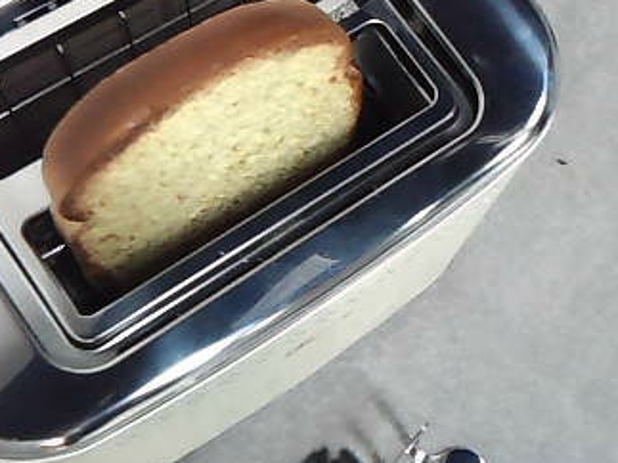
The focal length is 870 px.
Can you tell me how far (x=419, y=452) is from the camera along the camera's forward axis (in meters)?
0.438

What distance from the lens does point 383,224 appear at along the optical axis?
11.11 inches

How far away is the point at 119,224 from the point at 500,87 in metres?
0.138

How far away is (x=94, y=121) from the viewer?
24.6 centimetres

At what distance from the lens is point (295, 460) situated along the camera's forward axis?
432 millimetres

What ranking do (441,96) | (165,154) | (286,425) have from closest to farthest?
(165,154), (441,96), (286,425)

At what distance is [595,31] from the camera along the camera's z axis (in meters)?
0.531

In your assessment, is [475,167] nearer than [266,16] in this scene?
No

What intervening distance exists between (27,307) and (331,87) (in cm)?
11.4

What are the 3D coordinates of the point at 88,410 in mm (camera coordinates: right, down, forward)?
(-65, 53, 257)

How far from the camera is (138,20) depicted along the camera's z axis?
1.066ft

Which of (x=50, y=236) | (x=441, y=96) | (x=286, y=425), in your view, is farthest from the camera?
(x=286, y=425)

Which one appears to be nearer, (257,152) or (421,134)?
(257,152)

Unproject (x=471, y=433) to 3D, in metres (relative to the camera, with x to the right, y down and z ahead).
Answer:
(0.085, 0.105, 0.443)

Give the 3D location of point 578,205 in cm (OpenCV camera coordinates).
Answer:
(15.3, -1.5, 49.1)

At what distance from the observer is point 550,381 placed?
455 mm

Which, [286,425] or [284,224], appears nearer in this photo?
[284,224]

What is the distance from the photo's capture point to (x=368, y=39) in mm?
315

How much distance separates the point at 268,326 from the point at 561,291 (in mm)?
252

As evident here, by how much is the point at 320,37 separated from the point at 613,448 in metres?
0.297

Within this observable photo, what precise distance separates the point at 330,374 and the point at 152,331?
0.646 ft

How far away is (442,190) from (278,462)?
20.2 cm

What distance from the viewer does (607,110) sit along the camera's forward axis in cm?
51.3
